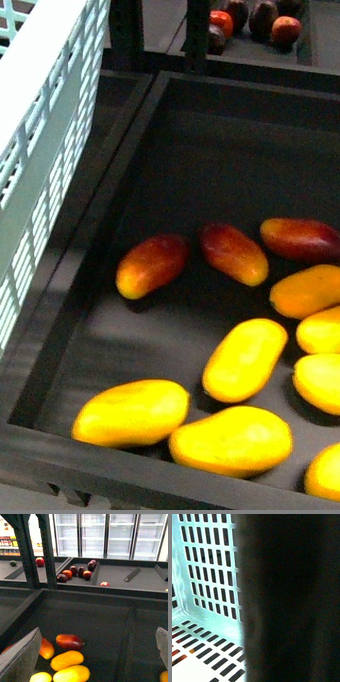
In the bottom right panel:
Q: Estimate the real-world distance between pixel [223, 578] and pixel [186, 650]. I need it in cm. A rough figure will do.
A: 11
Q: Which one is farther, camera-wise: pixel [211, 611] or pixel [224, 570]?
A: pixel [211, 611]
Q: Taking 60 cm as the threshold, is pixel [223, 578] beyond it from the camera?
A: No.
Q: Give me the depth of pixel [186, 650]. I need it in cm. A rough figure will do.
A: 29
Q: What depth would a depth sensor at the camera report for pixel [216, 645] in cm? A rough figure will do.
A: 30
